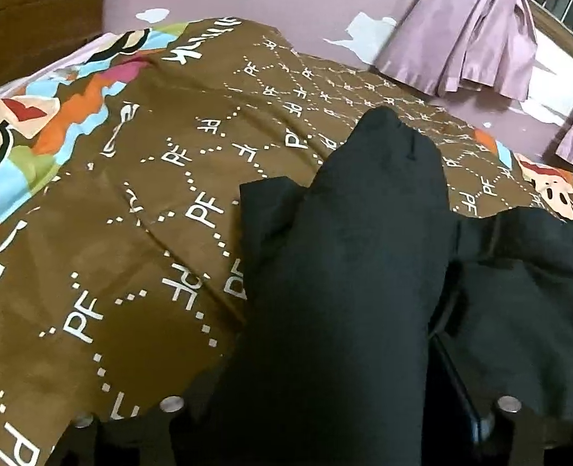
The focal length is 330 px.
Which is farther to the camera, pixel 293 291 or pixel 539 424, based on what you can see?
pixel 293 291

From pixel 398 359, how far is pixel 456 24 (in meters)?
0.974

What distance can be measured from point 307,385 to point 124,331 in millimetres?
136

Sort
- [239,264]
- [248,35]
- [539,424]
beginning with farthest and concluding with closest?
[248,35], [239,264], [539,424]

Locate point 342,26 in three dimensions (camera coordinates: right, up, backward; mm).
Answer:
(142, 628, -836)

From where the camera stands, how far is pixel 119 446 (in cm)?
6.1

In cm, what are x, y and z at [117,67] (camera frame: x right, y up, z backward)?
(-36.7, 34.5, -55.6)

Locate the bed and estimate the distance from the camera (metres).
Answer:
[98,269], 0.193 metres

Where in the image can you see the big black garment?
(548, 322)

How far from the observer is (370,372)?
78mm

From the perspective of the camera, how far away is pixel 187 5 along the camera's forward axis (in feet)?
2.737

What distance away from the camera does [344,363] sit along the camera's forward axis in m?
0.080

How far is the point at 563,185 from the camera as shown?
0.755 meters

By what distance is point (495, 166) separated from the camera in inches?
17.89

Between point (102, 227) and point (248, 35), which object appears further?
point (248, 35)

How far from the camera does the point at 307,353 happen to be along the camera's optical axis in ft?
0.276

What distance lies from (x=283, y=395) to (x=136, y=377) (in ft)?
0.375

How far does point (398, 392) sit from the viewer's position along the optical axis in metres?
0.076

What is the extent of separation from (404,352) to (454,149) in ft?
1.710
